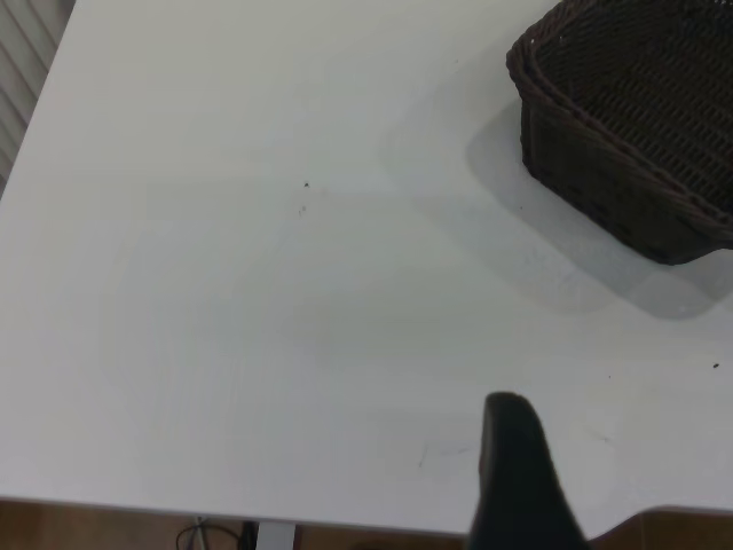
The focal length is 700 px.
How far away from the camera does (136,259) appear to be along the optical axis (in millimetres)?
476

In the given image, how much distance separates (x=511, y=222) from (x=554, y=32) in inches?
4.93

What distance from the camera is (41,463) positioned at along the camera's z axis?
1.364 feet

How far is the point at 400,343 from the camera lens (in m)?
0.450

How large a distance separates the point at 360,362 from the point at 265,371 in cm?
6.0

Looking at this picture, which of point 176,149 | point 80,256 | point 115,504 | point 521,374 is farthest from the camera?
point 176,149

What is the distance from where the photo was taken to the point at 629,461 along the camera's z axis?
0.417 m

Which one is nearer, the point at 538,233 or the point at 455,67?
the point at 538,233

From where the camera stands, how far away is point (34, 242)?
0.482 metres

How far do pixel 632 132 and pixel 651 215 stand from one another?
111 millimetres

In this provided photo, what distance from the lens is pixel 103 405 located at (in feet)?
1.416

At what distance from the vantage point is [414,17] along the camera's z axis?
57.5 cm

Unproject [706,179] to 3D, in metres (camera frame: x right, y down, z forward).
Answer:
(0.231, -0.073, 0.493)

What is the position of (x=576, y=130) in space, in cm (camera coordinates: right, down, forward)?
(11.6, -8.8, 40.5)

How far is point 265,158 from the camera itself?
1.683 feet

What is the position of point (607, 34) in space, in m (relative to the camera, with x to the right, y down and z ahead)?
(0.163, -0.174, 0.494)

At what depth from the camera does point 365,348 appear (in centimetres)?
44.8

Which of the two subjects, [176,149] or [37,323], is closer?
[37,323]

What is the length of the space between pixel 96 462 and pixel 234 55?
0.322m

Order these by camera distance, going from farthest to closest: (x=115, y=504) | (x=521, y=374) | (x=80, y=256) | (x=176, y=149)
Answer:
1. (x=176, y=149)
2. (x=80, y=256)
3. (x=521, y=374)
4. (x=115, y=504)

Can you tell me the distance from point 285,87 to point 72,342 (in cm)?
24.3

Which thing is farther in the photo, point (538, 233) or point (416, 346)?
point (538, 233)

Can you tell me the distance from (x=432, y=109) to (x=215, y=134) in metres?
0.163
